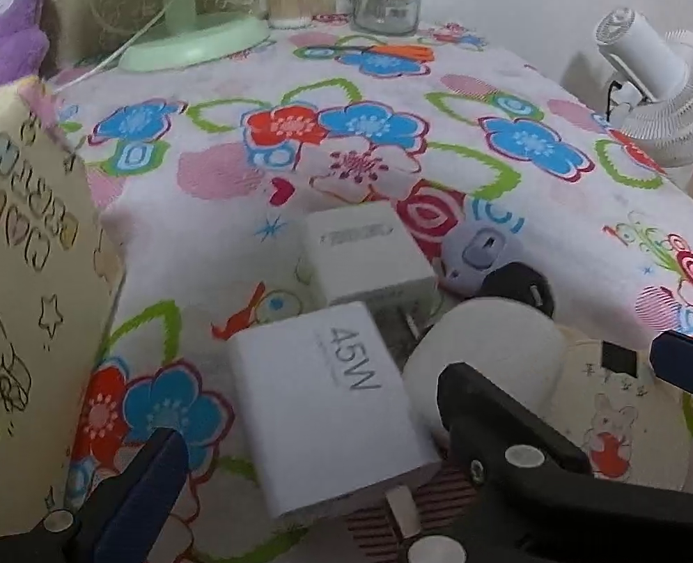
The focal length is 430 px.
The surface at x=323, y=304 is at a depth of 14 centimeters.
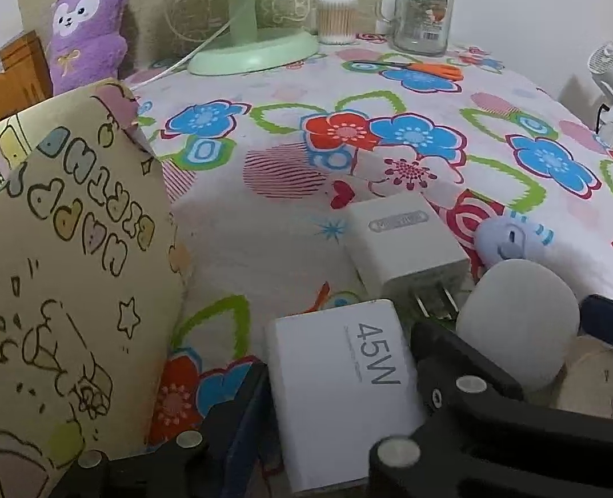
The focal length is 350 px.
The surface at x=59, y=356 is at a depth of 7 centimeters.
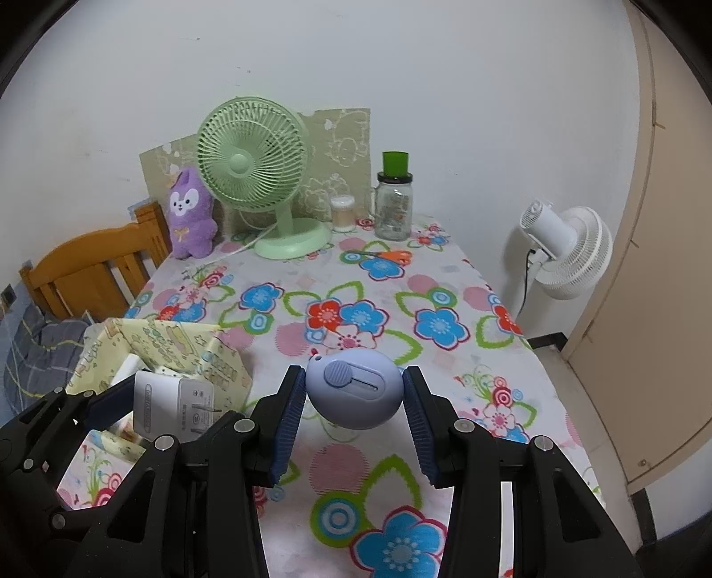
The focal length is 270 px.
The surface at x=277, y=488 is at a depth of 21 centimeters.
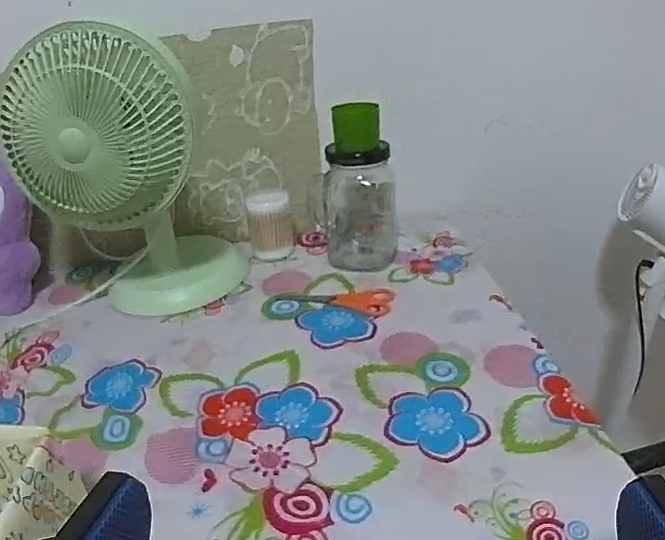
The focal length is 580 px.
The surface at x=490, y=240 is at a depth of 83 centimeters.
